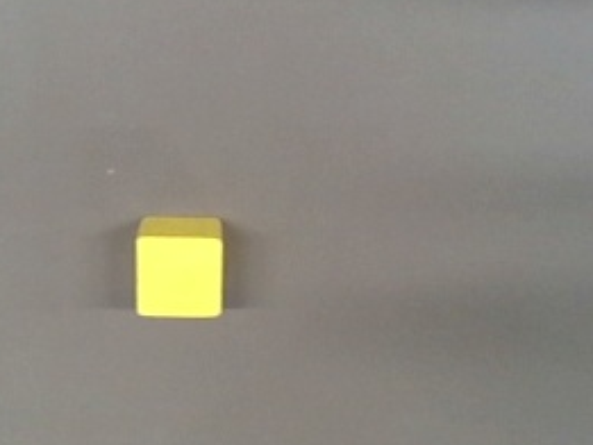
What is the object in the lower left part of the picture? A yellow block
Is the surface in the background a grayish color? Yes, the surface is gray.
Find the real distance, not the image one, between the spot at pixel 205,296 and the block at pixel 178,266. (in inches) They're about 0.9 inches apart.
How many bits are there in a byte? Eight bits
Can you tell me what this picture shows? A single yellow block sits on a plain gray surface.
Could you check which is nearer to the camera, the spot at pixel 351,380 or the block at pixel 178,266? It looks like the block at pixel 178,266 is nearer.
